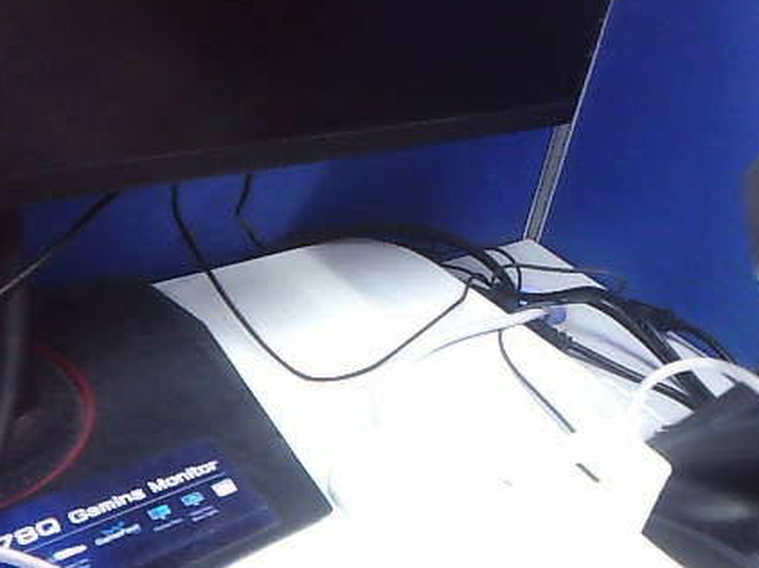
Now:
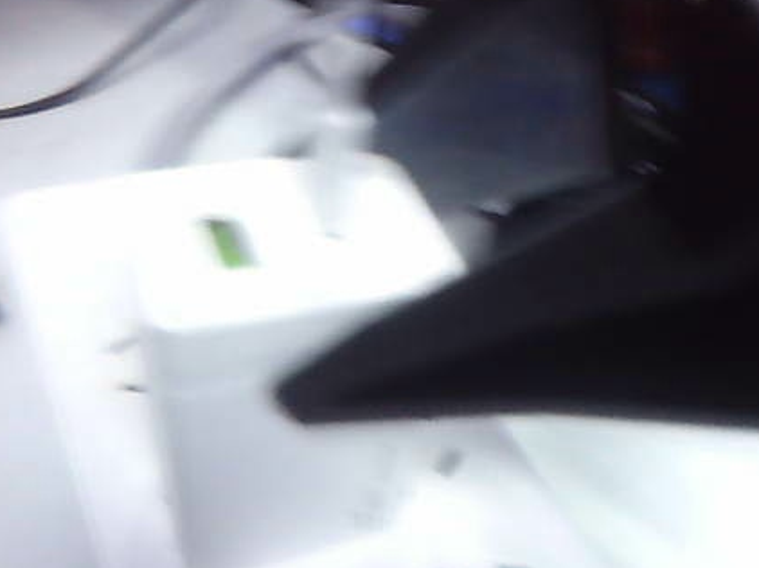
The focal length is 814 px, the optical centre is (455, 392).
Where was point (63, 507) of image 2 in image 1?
out of view
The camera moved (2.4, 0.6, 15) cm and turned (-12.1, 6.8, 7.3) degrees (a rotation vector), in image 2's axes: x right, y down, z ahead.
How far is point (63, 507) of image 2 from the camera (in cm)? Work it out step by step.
In image 1: out of view, so can't triangulate
Depth ≈ 18.6 cm
